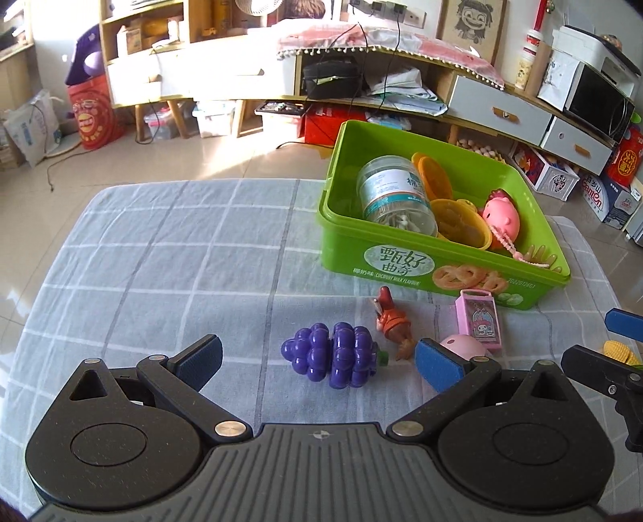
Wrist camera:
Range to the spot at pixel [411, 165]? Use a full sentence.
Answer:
The distance from the camera to the spot at pixel [411, 165] comes out to 273mm.
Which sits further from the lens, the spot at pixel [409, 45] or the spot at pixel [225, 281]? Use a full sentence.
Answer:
Depth comparison of the spot at pixel [225, 281] and the spot at pixel [409, 45]: the farther is the spot at pixel [409, 45].
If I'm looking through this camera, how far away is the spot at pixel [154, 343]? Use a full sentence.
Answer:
In camera coordinates, the spot at pixel [154, 343] has a depth of 213mm.
